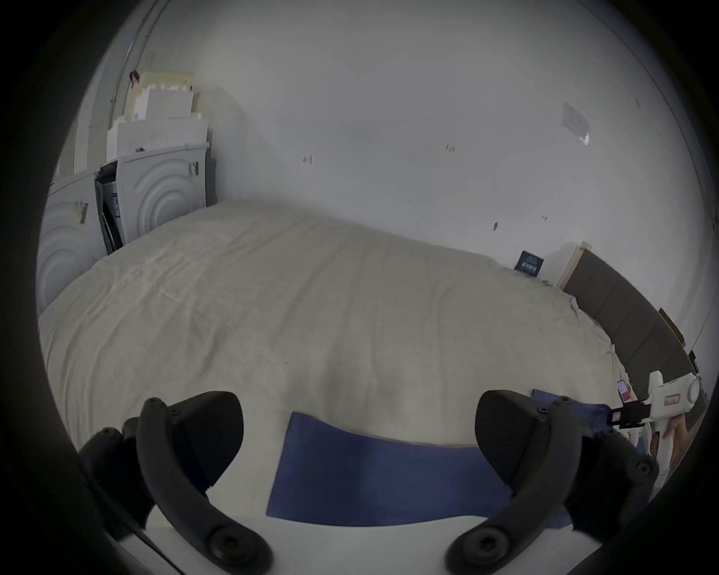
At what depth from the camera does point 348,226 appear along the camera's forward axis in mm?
901

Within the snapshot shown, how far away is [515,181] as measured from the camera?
757mm

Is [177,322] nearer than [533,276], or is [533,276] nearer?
[177,322]

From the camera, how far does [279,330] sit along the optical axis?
349 millimetres

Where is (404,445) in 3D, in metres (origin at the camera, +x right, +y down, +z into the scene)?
(0.057, 0.206, 0.225)

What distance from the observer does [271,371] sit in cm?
28.3

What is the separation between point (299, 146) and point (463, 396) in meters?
1.146

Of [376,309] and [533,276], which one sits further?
[533,276]

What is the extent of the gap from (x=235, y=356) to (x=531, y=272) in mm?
1371

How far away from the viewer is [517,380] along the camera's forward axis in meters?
0.337

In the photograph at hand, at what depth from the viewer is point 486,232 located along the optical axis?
922 mm

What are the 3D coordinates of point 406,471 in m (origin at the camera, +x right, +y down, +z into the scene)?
(0.057, 0.229, 0.195)

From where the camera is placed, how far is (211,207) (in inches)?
32.52

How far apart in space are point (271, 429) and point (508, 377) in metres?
0.437

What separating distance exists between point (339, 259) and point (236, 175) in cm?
94.6

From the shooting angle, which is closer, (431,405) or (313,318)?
(431,405)

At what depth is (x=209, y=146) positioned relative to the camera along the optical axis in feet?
2.651

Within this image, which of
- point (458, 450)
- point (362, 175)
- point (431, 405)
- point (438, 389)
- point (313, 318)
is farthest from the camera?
point (362, 175)

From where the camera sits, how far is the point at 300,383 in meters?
0.279

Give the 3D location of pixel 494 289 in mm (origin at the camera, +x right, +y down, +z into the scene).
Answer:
(475, 5, 660)

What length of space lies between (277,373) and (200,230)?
2.150 feet

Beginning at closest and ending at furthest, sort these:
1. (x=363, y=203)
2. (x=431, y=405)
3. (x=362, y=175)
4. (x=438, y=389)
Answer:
(x=431, y=405) → (x=438, y=389) → (x=362, y=175) → (x=363, y=203)

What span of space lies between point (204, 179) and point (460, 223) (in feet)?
4.535
